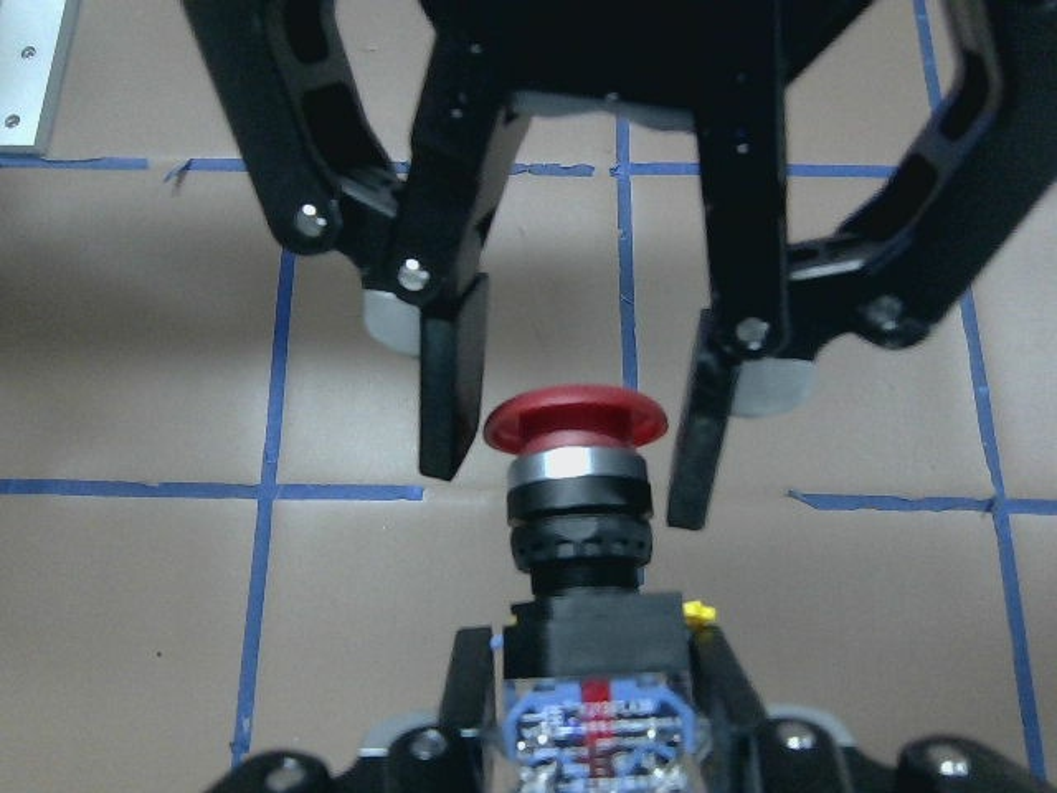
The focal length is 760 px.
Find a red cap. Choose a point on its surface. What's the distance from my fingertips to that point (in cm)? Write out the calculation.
Where the fingertips would meet: pixel (589, 678), depth ≈ 16.0 cm
Red cap: pixel (555, 417), depth ≈ 16.9 cm
Forward = object depth - fingertip depth = 16.9 - 16.0 = 0.9 cm
Right of the fingertips ≈ -0.7 cm
Down from the fingertips ≈ -5.4 cm
Straight-line distance = sqrt(forward^2 + right^2 + down^2) = sqrt(0.9^2 + (-0.7)^2 + (-5.4)^2) = 5.5 cm
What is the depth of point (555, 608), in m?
0.145
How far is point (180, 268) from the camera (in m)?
0.538
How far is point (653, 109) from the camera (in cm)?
11.6
